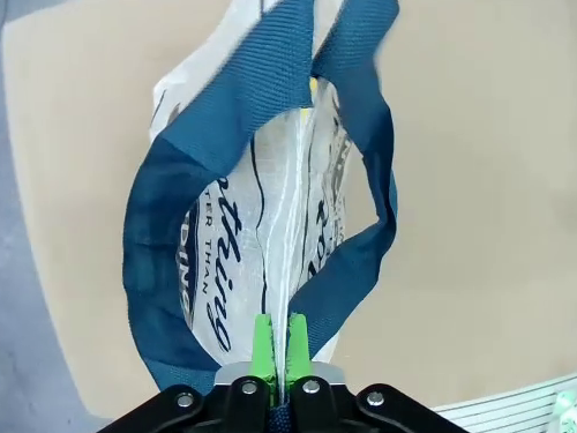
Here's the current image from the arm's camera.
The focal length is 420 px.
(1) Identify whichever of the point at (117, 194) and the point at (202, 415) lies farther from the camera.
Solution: In terms of distance to the camera, between the point at (117, 194) and the point at (202, 415) the larger belongs to the point at (117, 194).
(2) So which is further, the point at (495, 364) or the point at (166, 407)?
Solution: Of the point at (495, 364) and the point at (166, 407), the one sitting further away is the point at (495, 364).
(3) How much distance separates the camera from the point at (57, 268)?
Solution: The estimated depth of the point at (57, 268) from the camera is 493 millimetres.
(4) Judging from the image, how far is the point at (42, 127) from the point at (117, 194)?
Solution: The actual distance between the point at (42, 127) and the point at (117, 194) is close to 137 millimetres.
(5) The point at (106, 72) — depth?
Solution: The scene depth at the point at (106, 72) is 451 millimetres.
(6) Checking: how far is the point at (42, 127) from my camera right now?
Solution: Judging by eye, the point at (42, 127) is 460 millimetres from the camera.
